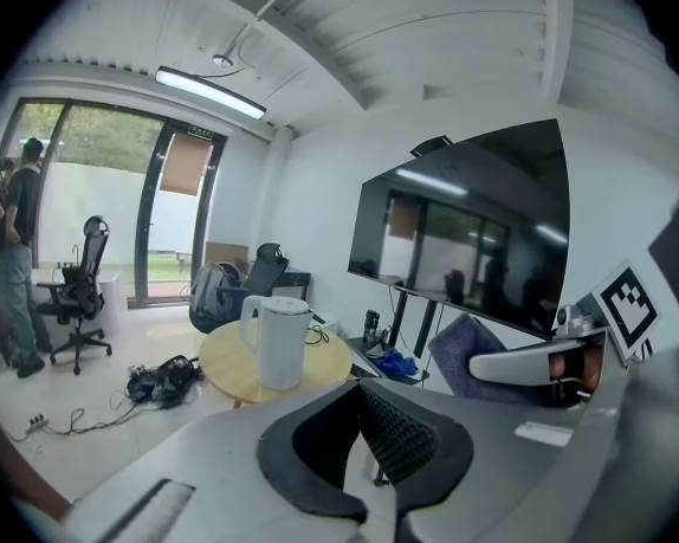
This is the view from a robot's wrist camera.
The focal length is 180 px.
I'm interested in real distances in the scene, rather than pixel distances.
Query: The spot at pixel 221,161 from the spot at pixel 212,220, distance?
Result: Approx. 0.85 m
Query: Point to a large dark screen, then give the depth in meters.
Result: 466,227, 0.57 m
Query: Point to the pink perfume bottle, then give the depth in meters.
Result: This photo doesn't show any pink perfume bottle.
